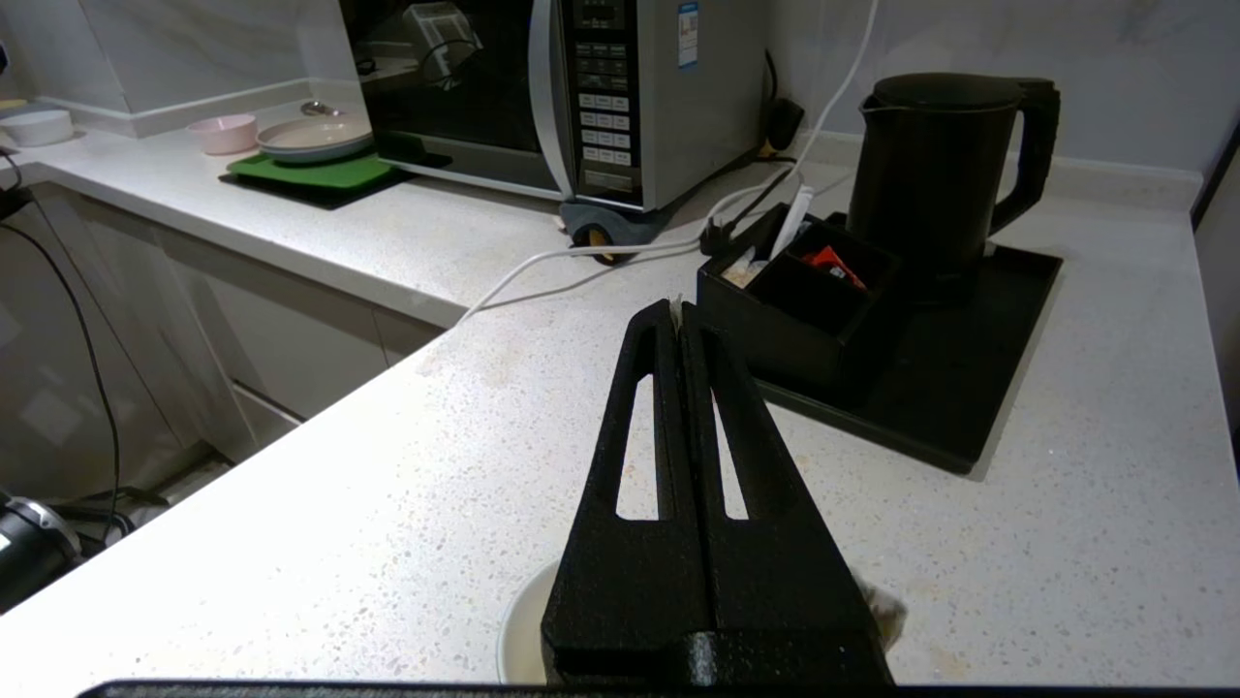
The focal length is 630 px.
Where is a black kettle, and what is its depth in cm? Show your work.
Position in the image: (927, 214)
Edge pixels: (936, 299), (964, 75)
Size in pixels = √((964 − 936)² + (299 − 75)²) = 226 px
Real size ≈ 19.5 cm
Depth = focal length × real size ÷ size in pixels = 630 × 19.5 ÷ 226 = 54.4 cm
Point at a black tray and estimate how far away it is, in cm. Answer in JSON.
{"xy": [923, 413], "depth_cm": 46.7}
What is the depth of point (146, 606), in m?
0.367
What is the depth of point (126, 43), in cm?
118.4
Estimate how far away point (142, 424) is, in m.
1.462
